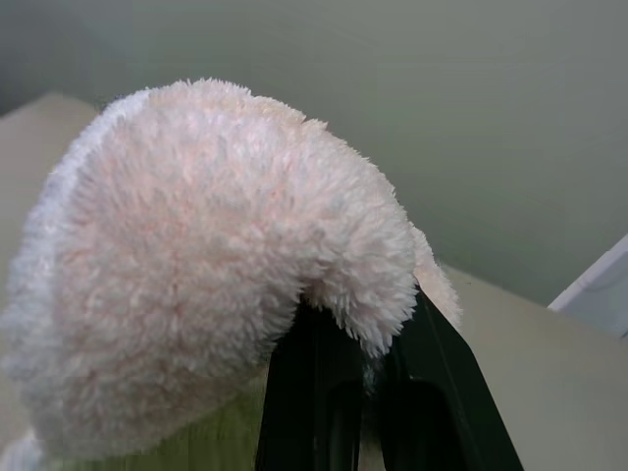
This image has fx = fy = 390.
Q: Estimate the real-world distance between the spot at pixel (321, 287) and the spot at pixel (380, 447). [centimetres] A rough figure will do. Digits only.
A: 3
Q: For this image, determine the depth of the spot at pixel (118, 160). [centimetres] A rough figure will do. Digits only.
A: 7
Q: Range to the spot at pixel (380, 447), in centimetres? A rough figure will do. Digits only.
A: 7
